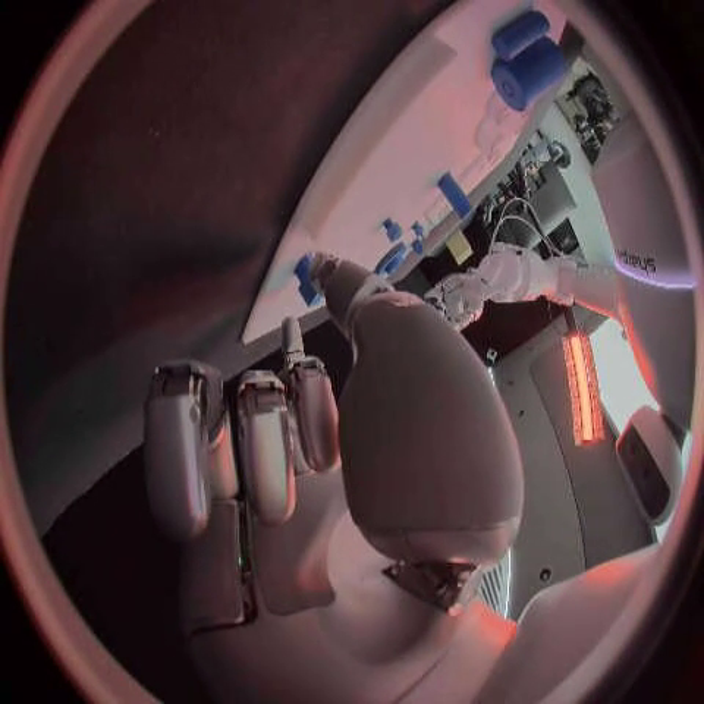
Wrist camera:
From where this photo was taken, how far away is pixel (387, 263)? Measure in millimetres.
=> I'd say 299 mm.
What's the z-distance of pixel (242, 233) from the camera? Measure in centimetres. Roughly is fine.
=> 9 cm.
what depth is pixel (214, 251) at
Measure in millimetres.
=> Close to 85 mm.
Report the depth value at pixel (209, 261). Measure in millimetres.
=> 86 mm.
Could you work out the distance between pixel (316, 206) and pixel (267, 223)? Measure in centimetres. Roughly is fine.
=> roughly 3 cm
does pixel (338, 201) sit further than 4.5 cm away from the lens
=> yep
